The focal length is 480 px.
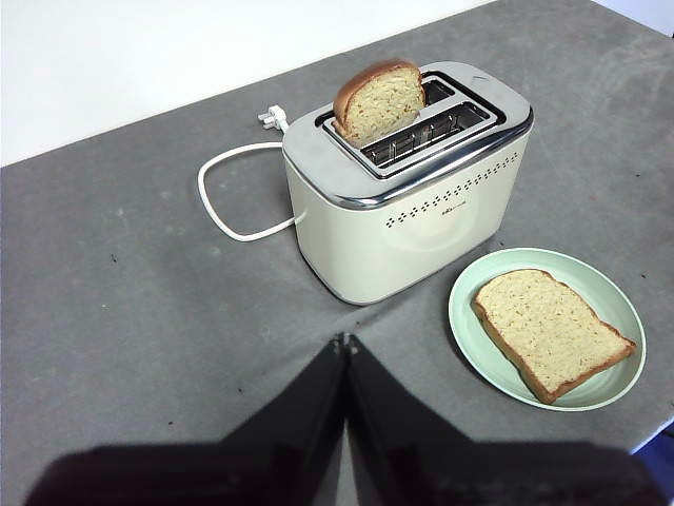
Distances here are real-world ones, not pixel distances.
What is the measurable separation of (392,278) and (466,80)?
0.231m

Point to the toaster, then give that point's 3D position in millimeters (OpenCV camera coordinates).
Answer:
(405, 206), at (56, -43, 437)

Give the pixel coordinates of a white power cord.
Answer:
(212, 215)

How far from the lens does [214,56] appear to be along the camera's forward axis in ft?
2.649

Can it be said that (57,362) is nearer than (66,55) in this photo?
Yes

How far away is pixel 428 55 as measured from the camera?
911 millimetres

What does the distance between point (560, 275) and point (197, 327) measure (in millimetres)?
426

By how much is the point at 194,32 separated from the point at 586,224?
25.63 inches

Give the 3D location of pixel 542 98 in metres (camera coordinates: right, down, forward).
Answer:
(0.331, -0.259, 0.805)

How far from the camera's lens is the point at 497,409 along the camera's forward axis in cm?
47.6

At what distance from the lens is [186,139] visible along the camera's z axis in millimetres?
771

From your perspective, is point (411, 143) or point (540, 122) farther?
point (540, 122)

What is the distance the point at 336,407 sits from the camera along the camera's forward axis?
0.356 ft

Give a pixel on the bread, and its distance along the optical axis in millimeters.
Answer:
[550, 331], 502 millimeters

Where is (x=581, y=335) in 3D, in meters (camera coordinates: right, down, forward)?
(0.243, 0.085, 0.493)

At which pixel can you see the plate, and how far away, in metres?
(469, 315), 0.534 metres

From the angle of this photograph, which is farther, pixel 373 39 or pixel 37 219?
pixel 373 39

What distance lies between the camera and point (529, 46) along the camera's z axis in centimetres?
91.3

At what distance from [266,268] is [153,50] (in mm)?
418

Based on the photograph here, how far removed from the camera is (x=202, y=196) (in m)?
0.660

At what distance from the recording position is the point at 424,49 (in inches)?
36.45
